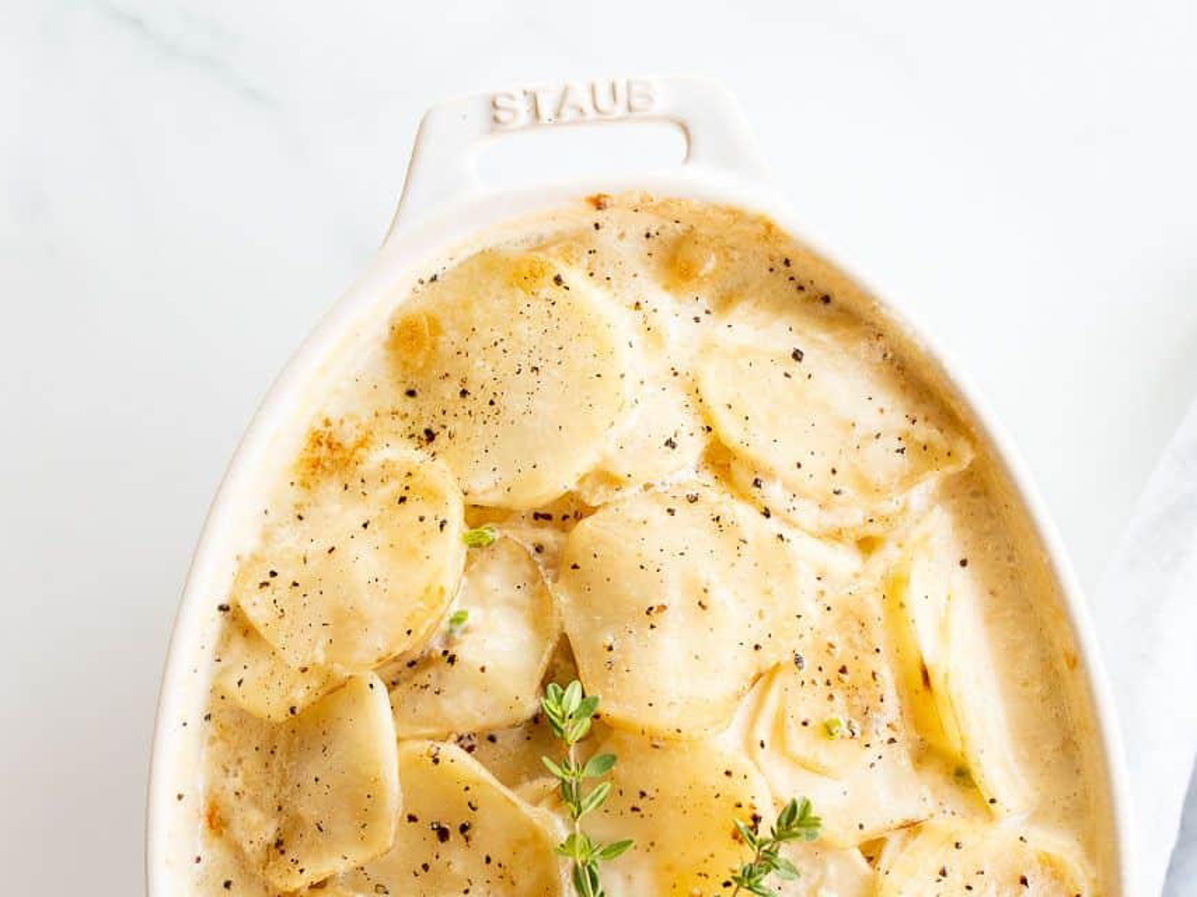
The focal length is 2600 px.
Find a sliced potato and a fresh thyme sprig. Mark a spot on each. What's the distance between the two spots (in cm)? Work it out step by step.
Sliced potato: at (953, 665), depth: about 58.0 cm
Fresh thyme sprig: at (589, 850), depth: about 54.0 cm
Difference in the image plane: about 8.7 cm
Depth difference = 58.0 - 54.0 = 4.0 cm
Straight-line distance = sqrt(difference in the image plane^2 + depth difference^2) = sqrt(8.7^2 + 4.0^2) = 9.6 cm
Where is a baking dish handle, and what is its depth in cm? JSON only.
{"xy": [572, 110], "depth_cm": 57.9}
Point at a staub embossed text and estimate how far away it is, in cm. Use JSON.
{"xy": [571, 101], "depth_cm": 57.9}
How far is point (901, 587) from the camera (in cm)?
57.8
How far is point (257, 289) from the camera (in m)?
0.683
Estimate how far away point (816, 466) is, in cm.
58.2
